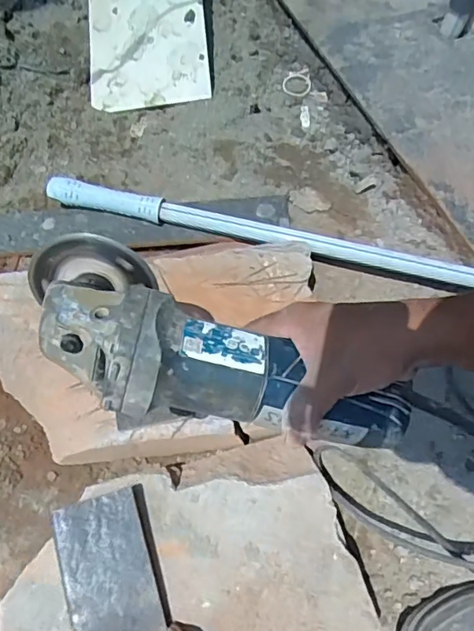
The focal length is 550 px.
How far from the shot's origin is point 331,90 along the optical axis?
2.644 feet

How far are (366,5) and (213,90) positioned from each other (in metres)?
0.301

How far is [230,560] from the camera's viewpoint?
46.1cm

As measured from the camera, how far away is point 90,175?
738mm

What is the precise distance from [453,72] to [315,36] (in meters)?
0.205

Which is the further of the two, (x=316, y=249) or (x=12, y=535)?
(x=316, y=249)

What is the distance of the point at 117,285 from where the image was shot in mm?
394

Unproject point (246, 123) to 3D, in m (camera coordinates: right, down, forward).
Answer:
(0.012, -0.262, 0.746)

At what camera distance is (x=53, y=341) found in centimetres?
35.1

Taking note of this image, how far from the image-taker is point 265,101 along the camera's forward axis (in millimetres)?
806

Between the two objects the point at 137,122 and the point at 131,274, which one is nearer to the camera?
the point at 131,274

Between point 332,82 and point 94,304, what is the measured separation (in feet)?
1.974

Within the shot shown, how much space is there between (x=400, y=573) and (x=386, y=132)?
0.529 m

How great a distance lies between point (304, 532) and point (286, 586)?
4.5 cm

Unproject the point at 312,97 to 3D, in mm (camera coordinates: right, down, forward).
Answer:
(114, -329, 828)

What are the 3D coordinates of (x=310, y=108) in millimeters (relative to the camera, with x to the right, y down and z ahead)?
(108, -307, 814)

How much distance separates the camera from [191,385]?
13.61 inches

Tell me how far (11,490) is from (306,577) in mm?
312

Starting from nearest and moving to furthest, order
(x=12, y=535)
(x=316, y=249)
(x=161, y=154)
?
(x=12, y=535) < (x=316, y=249) < (x=161, y=154)

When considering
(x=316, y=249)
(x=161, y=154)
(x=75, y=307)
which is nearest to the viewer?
(x=75, y=307)

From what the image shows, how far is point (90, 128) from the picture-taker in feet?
2.497

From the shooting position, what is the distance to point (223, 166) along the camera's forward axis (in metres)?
0.714
